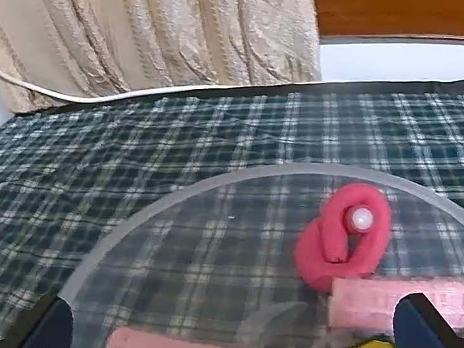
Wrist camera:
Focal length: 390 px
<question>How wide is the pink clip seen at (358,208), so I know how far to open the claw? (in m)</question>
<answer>0.041 meters</answer>
